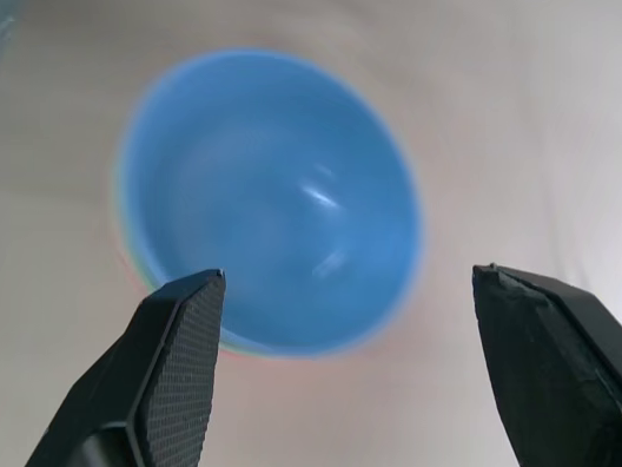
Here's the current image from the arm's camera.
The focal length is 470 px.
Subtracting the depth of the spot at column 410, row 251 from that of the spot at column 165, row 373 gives -16.7 cm.
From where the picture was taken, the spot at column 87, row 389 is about 6.2 cm away.
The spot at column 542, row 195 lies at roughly 38.6 cm from the camera.
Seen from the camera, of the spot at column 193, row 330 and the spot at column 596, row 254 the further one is the spot at column 596, row 254.
